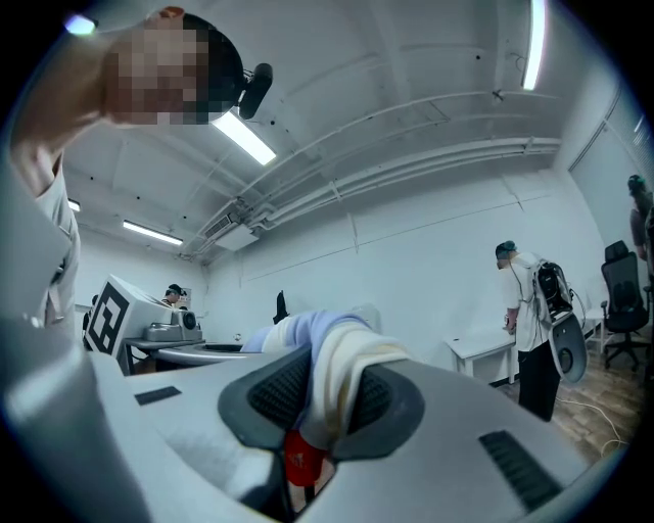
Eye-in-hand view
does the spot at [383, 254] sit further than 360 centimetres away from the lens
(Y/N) N
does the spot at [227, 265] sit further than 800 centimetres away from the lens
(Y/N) N
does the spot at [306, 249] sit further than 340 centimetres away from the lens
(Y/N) N
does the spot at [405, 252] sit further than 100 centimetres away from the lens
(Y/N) Y
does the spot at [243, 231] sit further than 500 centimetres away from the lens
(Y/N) N
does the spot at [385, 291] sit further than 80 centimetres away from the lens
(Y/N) Y
